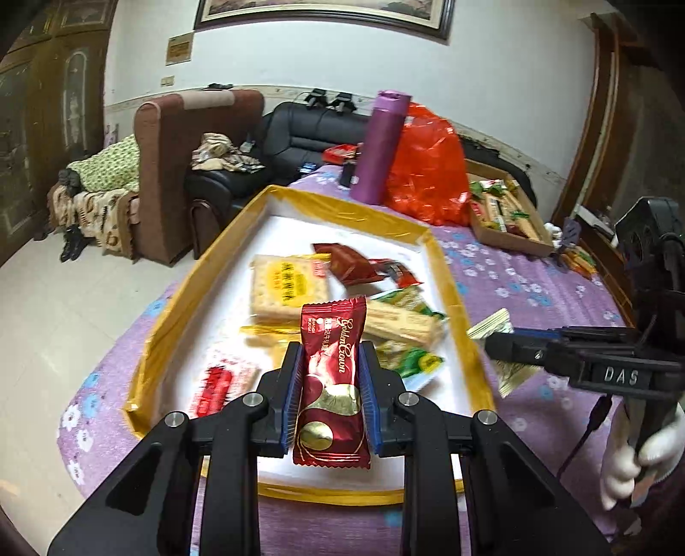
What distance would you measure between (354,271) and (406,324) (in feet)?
0.242

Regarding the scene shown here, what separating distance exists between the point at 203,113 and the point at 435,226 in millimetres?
1254

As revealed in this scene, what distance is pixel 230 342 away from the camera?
189 millimetres

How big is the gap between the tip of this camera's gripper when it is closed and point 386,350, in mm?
67

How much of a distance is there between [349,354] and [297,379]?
2.9 centimetres

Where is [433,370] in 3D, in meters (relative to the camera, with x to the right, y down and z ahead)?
(0.075, 0.065, 0.173)

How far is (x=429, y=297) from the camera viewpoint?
28.4 centimetres

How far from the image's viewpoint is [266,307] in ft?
0.658

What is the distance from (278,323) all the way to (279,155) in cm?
149.2

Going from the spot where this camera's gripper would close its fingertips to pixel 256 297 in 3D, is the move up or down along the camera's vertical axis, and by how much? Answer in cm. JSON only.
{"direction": "up", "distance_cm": 2.1}

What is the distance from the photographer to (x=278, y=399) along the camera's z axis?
80 mm

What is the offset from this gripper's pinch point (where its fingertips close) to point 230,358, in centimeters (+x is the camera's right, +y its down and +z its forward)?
(-6.8, 1.8, 3.6)

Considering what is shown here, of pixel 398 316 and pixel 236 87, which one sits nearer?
pixel 398 316

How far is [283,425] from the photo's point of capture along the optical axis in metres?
0.072

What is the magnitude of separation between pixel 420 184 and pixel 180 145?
1134 mm

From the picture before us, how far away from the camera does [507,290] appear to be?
0.339 m

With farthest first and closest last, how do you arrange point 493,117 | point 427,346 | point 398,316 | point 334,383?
point 493,117, point 398,316, point 427,346, point 334,383

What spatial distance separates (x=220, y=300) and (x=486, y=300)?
1.045 ft

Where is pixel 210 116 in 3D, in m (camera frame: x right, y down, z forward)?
(-0.623, -0.862, 1.082)

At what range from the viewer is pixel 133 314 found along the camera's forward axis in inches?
40.85

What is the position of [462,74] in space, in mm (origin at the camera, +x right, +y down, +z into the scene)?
(859, -1340, 1152)

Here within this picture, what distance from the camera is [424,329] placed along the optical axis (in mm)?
202

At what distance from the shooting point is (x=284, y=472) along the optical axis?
0.413 feet

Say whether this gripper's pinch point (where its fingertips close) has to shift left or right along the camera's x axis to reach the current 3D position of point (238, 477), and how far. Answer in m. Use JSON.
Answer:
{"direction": "left", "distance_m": 0.021}

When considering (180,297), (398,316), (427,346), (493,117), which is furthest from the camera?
(493,117)

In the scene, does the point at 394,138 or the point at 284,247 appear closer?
the point at 284,247

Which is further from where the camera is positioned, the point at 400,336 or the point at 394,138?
the point at 394,138
